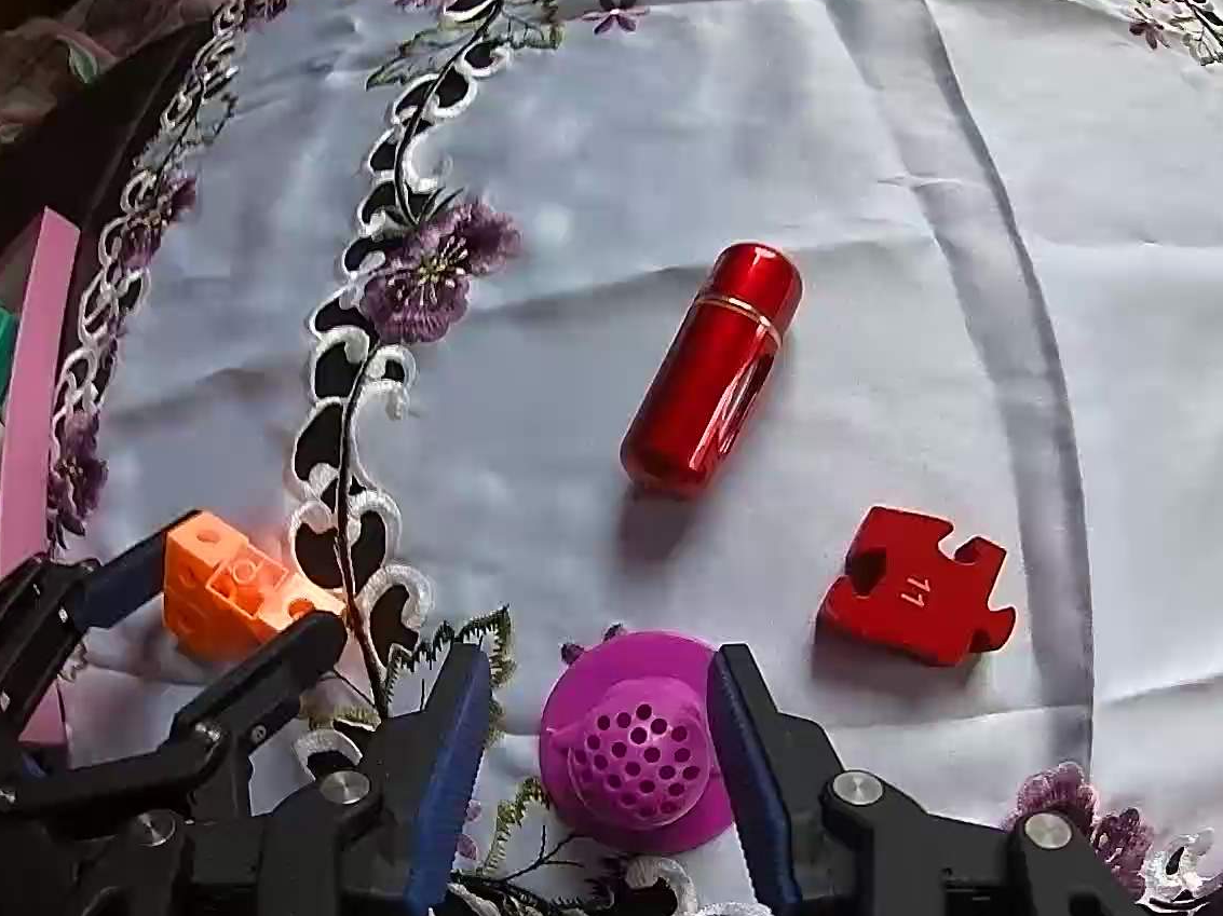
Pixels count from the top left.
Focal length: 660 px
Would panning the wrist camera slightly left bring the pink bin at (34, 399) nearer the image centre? Yes
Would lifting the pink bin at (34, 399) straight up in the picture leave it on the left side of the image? Yes
